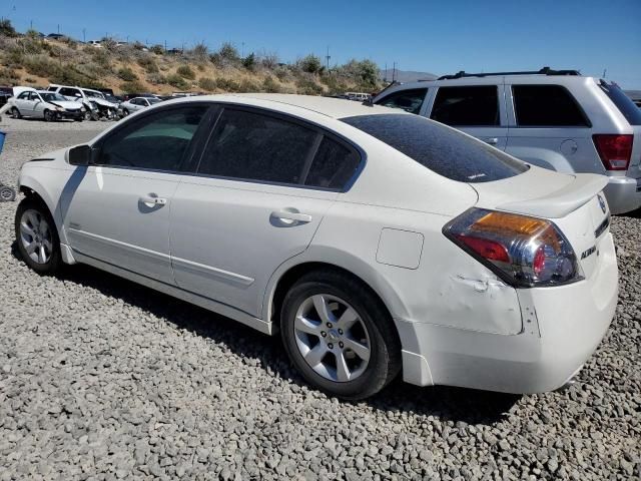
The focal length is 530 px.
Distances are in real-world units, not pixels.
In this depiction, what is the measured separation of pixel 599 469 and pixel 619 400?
66 centimetres

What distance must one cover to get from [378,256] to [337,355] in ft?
2.13

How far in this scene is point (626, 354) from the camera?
3393mm

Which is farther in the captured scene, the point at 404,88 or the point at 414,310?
the point at 404,88

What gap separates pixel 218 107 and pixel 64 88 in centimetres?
3136

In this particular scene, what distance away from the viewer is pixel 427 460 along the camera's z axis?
245 centimetres

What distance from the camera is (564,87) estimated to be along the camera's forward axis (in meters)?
5.71

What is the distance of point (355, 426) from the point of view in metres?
2.68

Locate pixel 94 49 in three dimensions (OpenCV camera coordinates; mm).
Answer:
(-23679, -20004, 55875)

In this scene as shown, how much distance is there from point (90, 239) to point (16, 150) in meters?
11.9

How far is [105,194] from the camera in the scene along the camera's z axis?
3836 millimetres

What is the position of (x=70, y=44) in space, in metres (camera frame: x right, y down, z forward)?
(-26.58, -20.83, 56.69)

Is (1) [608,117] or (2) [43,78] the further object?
(2) [43,78]

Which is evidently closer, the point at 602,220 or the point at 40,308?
the point at 602,220

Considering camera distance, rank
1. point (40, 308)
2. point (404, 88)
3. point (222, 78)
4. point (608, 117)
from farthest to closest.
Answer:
point (222, 78) > point (404, 88) > point (608, 117) > point (40, 308)

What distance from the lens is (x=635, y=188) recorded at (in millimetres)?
5375

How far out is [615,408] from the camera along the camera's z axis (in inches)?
112

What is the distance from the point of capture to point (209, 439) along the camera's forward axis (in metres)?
2.58

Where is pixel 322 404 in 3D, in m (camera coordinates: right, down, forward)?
(0.01, 0.88, 2.86)

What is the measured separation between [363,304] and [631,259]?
3809mm

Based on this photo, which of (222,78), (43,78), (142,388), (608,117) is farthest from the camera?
(222,78)

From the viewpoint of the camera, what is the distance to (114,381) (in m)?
3.03

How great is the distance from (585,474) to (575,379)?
829 millimetres
